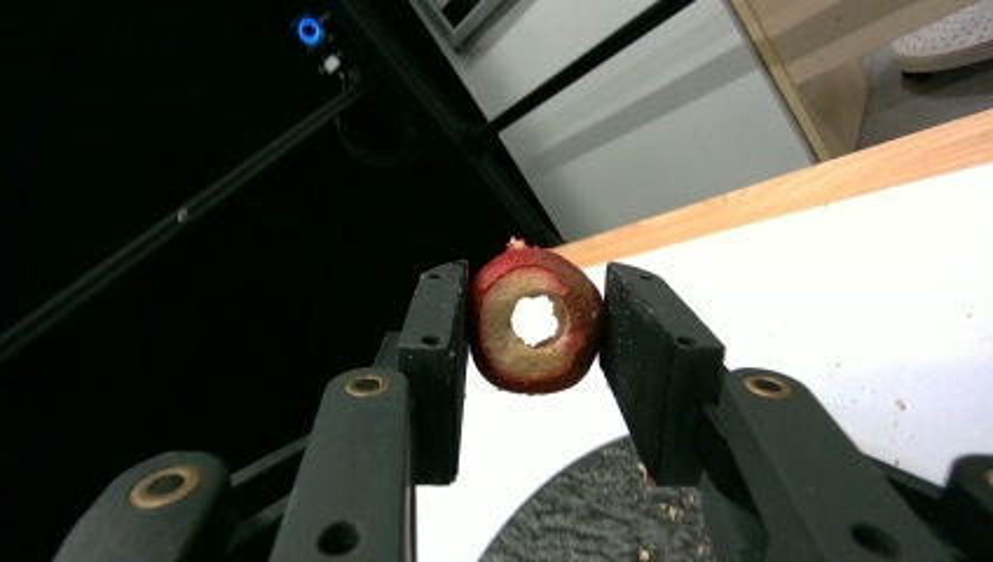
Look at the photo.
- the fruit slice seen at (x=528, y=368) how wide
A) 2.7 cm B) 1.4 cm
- A
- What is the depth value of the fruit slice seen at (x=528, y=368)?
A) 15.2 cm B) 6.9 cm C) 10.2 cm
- C
